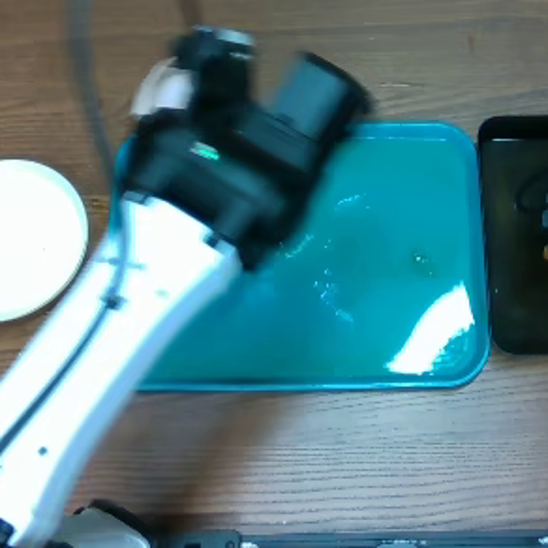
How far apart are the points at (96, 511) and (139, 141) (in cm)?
29.8
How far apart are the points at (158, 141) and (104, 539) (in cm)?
30.1
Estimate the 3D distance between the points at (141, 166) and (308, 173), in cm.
12.9
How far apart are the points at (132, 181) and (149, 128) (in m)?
0.039
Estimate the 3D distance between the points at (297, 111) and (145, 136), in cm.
12.6
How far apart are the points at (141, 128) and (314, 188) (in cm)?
12.9
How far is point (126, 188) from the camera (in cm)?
59.5
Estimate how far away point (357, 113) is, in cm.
55.7
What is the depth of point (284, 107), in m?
0.525
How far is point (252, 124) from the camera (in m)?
0.527
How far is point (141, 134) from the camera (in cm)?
58.6
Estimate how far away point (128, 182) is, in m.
0.593
